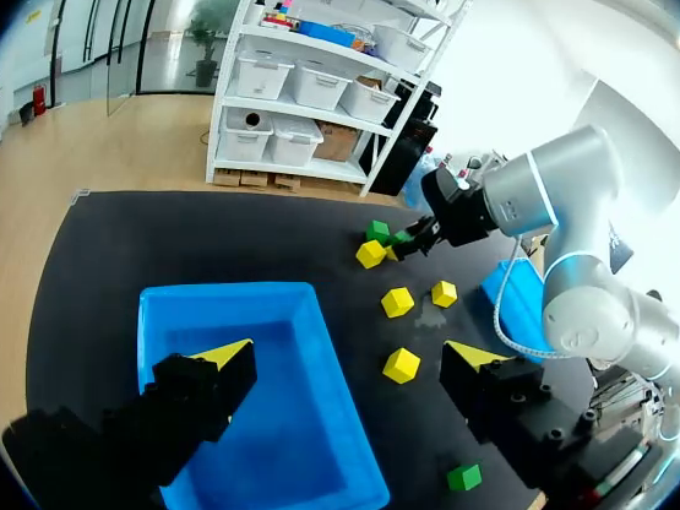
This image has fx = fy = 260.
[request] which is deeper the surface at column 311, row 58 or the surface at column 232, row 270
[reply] surface at column 311, row 58
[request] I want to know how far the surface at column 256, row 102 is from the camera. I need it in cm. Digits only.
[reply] 110.7
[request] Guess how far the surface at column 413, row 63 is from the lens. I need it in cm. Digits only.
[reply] 114.8
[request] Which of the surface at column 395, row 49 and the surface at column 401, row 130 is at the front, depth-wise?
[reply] surface at column 395, row 49
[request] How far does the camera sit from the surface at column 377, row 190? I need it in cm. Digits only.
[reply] 194.8
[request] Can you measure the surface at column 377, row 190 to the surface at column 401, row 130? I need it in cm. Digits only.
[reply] 52.6
